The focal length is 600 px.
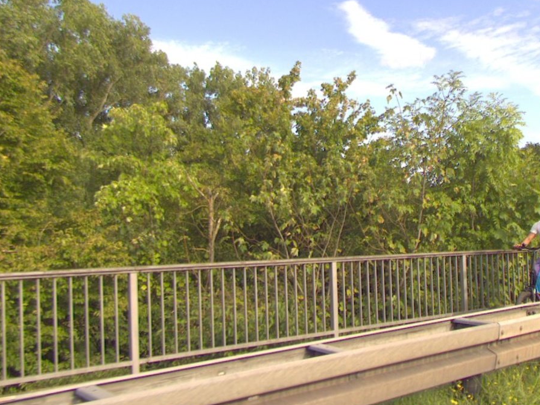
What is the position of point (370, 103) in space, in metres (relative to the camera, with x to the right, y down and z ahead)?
(2.19, -2.05, 12.82)

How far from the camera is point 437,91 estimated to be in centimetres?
984

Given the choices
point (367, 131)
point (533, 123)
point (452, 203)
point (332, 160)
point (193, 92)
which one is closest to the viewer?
point (533, 123)

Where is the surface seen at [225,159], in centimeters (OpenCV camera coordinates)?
(-99, -95, 1392)

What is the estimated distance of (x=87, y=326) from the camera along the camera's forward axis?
13.0 meters

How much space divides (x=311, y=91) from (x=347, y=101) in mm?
1037

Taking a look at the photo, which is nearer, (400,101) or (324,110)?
(400,101)

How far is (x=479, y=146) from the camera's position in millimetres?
9039

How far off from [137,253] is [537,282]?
8.98m

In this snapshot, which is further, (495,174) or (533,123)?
(495,174)

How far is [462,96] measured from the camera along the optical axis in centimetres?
852

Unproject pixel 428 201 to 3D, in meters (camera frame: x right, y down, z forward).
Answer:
(2.54, -0.01, 9.41)

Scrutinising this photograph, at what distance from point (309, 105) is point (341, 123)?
5.91ft

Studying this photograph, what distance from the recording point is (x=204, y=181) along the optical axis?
48.2ft

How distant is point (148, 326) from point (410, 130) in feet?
24.5

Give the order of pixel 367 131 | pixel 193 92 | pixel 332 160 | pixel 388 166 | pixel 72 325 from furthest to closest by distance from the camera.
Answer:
pixel 193 92 > pixel 367 131 > pixel 72 325 > pixel 332 160 > pixel 388 166

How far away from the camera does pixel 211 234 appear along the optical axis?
1455 cm

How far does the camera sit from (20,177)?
14957 mm

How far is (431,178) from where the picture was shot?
35.6ft

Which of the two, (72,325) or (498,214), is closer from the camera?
(498,214)

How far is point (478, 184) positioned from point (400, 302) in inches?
130

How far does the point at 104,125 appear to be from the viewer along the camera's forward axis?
1268 centimetres

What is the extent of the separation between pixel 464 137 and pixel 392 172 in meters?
2.31
